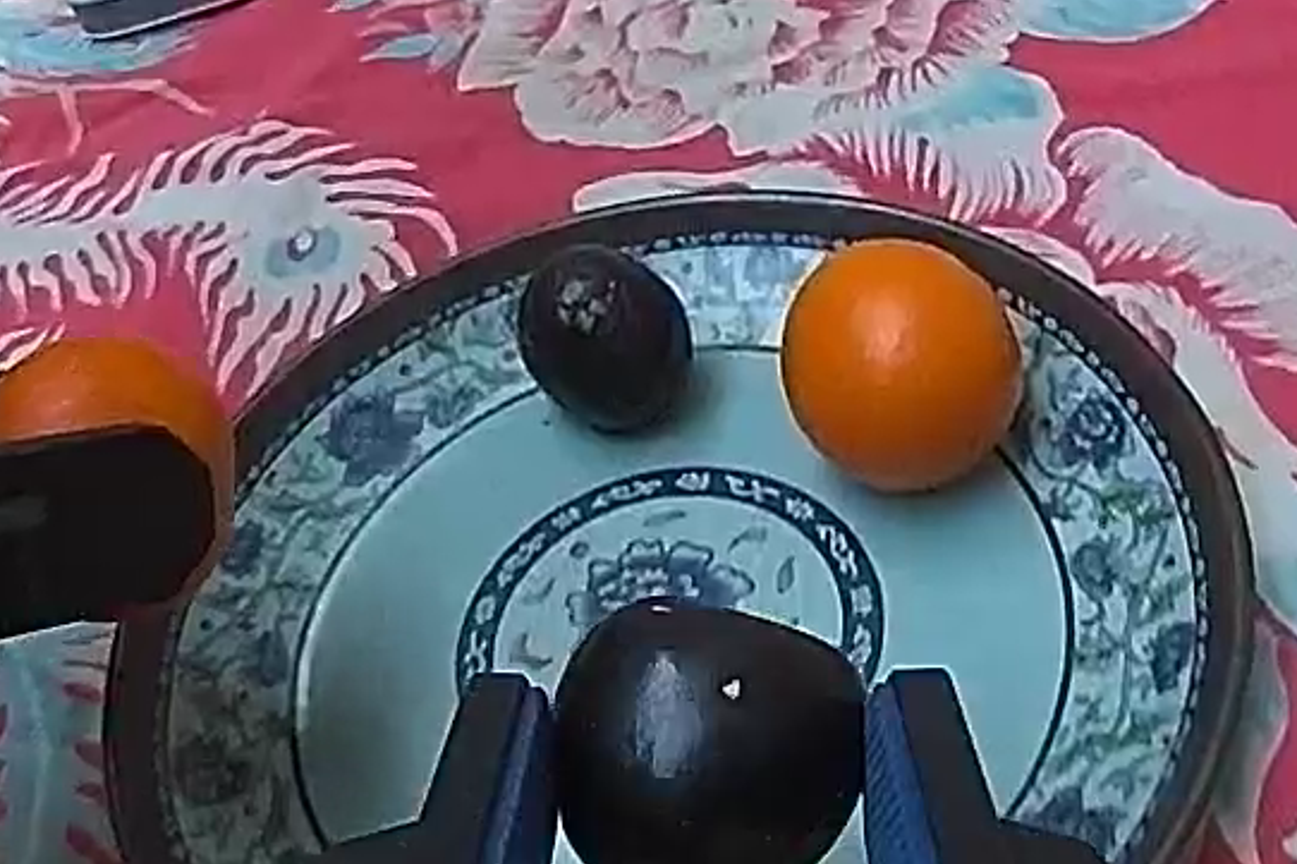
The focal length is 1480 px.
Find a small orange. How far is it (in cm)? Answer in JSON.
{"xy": [898, 367], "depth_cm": 18.5}
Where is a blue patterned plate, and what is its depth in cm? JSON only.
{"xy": [1123, 453], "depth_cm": 18.8}
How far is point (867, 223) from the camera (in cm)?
22.4
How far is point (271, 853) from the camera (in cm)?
17.0
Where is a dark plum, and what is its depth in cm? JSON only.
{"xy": [714, 752], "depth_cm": 11.7}
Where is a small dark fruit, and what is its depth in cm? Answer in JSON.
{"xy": [601, 343], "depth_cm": 20.6}
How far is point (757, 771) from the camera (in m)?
0.117
